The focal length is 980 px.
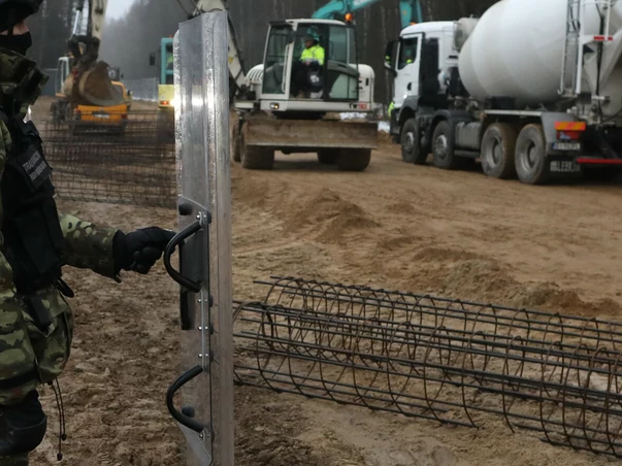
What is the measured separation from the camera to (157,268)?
911cm

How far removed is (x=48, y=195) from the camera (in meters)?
2.81

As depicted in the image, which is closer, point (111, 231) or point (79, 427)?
point (111, 231)

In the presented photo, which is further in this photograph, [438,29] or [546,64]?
[438,29]

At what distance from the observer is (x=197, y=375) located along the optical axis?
260cm

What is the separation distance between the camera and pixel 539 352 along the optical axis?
190 inches

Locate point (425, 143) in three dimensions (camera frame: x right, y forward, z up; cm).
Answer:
(234, 2004, 182)

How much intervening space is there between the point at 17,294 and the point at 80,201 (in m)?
11.3

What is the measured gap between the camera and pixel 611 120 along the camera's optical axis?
14911 mm

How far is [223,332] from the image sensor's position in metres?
2.42

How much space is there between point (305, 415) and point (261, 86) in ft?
43.0

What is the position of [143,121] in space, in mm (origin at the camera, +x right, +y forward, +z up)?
(-3354, 19939, 2250)

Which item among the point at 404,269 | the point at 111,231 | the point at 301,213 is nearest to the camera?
the point at 111,231

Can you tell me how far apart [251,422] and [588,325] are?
276 cm

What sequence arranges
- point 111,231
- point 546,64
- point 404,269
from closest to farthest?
point 111,231 → point 404,269 → point 546,64

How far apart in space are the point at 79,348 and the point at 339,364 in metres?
2.06

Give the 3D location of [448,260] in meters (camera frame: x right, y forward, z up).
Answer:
(1.27, 9.08, -0.25)

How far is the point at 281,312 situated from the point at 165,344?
1.22 metres

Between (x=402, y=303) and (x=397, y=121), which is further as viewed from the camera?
(x=397, y=121)

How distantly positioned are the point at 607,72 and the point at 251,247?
6.91 metres

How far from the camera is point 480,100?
1814cm

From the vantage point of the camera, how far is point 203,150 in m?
2.42

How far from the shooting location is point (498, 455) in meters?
4.76
